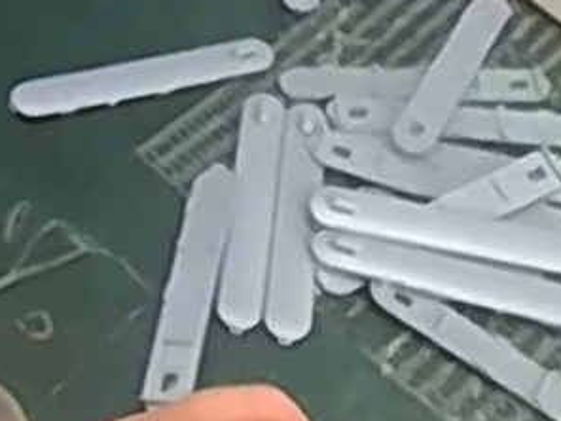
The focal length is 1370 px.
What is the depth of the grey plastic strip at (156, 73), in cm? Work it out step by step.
Opposite edges: (9, 106), (273, 54)
Real size ≈ 9.6 cm
Apparent size = √((273 − 9)² + (106 − 54)²) = 269 px
Depth = focal length × real size ÷ apparent size = 1370 × 9.6 ÷ 269 = 48.9 cm
